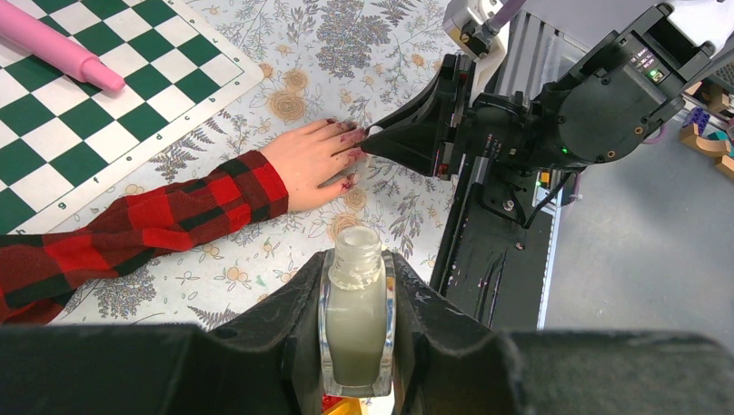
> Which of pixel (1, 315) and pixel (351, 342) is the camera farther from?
pixel (1, 315)
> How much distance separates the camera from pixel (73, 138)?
39 cm
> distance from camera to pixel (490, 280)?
46 cm
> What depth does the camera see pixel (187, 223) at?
34 cm
